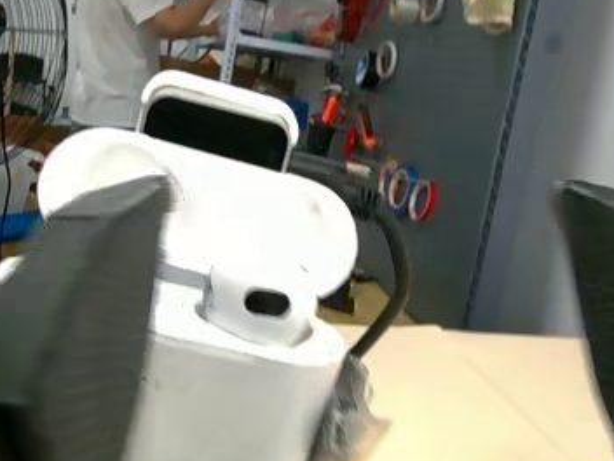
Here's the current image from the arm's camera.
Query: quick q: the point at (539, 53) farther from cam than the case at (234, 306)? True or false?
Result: True
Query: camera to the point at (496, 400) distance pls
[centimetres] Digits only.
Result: 60.8
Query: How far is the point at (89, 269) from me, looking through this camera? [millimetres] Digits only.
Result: 74
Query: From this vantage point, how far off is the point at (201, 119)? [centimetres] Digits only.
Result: 19.9
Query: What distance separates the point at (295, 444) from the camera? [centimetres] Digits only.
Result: 16.0
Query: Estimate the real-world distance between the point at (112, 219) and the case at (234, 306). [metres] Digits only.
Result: 0.078
